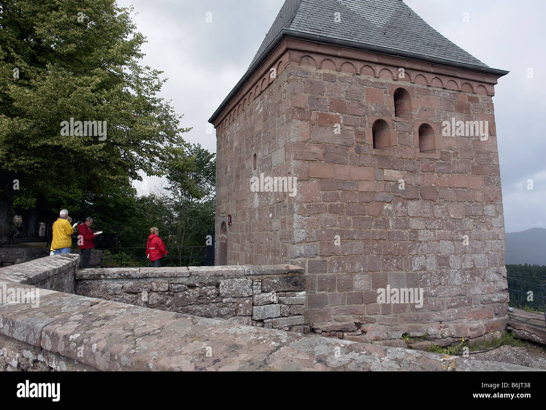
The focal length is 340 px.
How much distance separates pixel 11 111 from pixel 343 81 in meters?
9.97

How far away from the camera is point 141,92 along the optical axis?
13.0 metres

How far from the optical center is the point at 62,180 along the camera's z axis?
1170 centimetres

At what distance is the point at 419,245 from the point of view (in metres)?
6.52

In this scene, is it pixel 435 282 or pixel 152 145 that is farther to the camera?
pixel 152 145

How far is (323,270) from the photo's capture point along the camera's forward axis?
577cm

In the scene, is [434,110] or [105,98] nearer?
[434,110]

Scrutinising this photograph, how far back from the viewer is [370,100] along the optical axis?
21.3 ft

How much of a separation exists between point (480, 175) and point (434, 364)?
7007 mm

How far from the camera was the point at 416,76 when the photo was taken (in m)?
6.94

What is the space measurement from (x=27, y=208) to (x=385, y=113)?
2212cm

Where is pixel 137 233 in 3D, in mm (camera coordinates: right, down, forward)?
(-8503, 1755, 21376)

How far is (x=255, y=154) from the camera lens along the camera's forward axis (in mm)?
7520

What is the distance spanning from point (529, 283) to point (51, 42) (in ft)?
47.7

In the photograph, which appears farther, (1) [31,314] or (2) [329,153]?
(2) [329,153]

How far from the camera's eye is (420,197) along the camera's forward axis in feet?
21.8

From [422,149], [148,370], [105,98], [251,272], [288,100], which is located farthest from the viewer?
[105,98]

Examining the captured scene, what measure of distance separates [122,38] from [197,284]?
488 inches

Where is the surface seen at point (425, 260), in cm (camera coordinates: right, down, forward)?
(293, 107, 655)

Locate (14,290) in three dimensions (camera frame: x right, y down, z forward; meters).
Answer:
(-2.13, 0.70, 2.82)

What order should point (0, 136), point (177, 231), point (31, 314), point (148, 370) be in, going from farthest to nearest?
1. point (177, 231)
2. point (0, 136)
3. point (31, 314)
4. point (148, 370)

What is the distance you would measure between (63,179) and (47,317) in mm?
11098

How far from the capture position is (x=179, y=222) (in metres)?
21.7
